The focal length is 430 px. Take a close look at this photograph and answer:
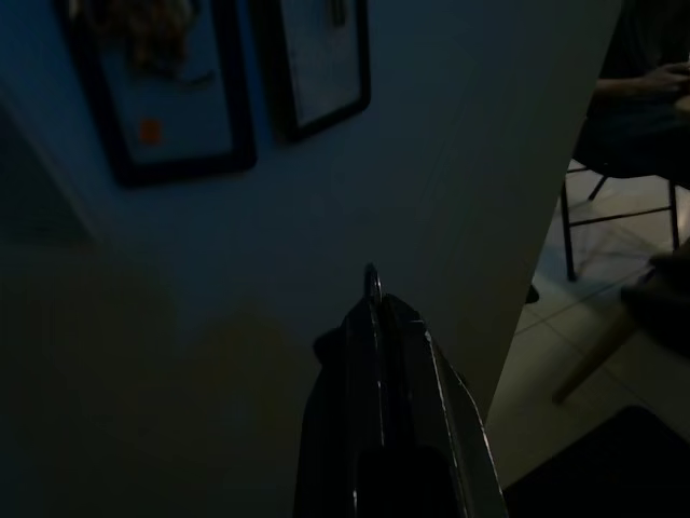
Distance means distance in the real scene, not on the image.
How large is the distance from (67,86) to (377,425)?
172mm

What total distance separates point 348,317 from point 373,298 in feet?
0.040

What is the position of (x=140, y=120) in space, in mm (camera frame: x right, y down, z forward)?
(-87, -59, 181)

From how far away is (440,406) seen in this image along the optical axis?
71 millimetres

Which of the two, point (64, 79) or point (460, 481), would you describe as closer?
point (460, 481)

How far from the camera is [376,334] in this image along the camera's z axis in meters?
0.089

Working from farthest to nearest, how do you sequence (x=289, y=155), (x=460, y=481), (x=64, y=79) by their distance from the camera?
(x=289, y=155)
(x=64, y=79)
(x=460, y=481)

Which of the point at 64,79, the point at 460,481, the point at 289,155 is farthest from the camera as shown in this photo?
the point at 289,155

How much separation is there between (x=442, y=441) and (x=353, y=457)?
1.4 cm

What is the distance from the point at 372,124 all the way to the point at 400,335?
0.191 m

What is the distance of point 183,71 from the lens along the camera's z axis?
18.1 centimetres

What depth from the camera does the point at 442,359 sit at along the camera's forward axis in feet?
0.280

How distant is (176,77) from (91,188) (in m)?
0.061

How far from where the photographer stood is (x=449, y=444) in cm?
6.6

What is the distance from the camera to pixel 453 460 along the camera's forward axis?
2.51 inches

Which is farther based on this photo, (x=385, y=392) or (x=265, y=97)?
(x=265, y=97)

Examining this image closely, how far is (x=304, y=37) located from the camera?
0.199 metres

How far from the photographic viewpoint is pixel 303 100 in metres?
0.215

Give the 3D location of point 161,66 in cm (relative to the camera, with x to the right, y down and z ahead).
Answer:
(-7.5, -7.9, 17.5)

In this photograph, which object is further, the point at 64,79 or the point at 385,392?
the point at 64,79

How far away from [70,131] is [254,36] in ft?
0.284

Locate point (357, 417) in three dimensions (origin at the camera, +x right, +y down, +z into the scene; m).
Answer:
(0.002, 0.026, 0.070)

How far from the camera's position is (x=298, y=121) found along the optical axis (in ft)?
0.716
